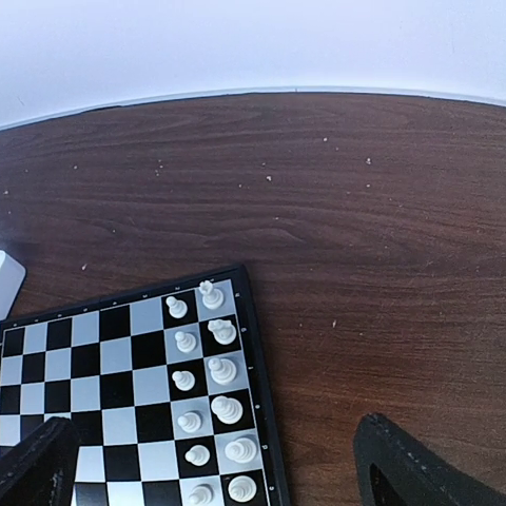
how far ahead of the gripper tips is the pawn near (176, 306) along its axis
Report lengths in metres. -> 0.186 metres
distance left right from fingers to the board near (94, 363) in metres? -> Left by 0.107 metres
How much approach distance remains between the fingertips and the board in metres? -> 0.171 metres
How much lateral travel brings the tool tip in line with the pawn near (176, 306) in metres? -> Left by 0.031 metres
